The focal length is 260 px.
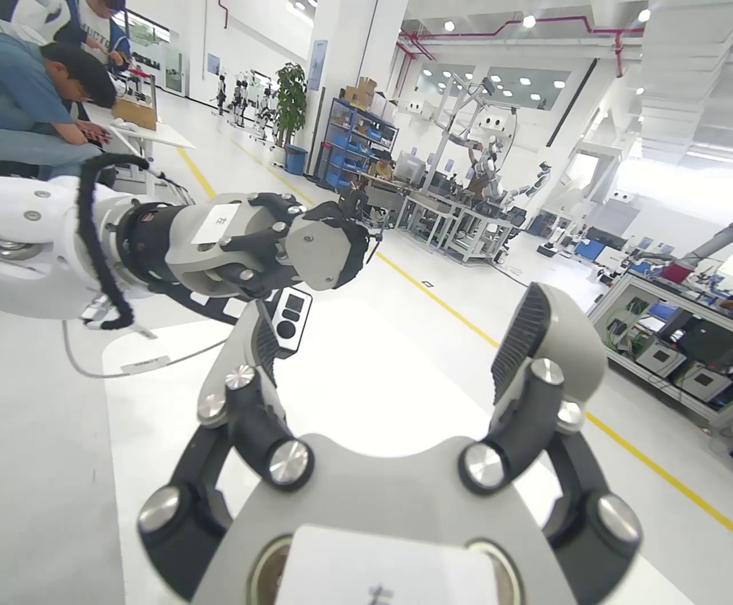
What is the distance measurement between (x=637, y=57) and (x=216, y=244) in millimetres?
6703

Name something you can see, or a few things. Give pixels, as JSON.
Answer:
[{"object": "loose cable", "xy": [97, 376]}]

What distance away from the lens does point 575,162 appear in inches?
221.67

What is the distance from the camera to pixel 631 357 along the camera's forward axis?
2627mm

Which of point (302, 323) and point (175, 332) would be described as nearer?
point (302, 323)

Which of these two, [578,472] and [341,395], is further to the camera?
[341,395]

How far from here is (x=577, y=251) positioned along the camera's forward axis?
6.000 m

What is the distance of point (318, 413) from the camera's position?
47.1cm

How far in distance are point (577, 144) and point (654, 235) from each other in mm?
2346

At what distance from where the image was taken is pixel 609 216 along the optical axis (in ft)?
18.114

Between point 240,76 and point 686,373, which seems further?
point 240,76

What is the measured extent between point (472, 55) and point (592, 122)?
3.171m

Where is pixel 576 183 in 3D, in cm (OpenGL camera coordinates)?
(419.0, 222.9, -568.7)

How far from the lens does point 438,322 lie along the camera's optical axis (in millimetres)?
2362

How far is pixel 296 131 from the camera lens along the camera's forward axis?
5.110 metres

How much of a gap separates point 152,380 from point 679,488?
2.718m

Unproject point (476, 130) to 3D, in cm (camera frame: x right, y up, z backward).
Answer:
(153.9, 266.7, -446.4)

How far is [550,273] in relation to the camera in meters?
5.217
